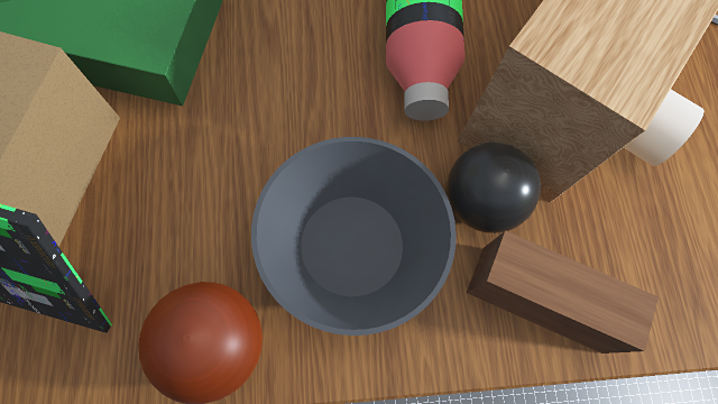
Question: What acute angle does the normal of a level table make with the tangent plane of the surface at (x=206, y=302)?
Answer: About 53 deg

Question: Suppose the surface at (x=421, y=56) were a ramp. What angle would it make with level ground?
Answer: About 34 deg

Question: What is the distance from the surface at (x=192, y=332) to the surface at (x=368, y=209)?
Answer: About 14.3 centimeters

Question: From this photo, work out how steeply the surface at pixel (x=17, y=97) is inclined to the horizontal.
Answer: About 0 deg

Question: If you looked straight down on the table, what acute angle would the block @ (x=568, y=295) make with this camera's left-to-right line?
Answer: About 24 deg

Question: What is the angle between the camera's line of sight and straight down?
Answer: About 18 deg

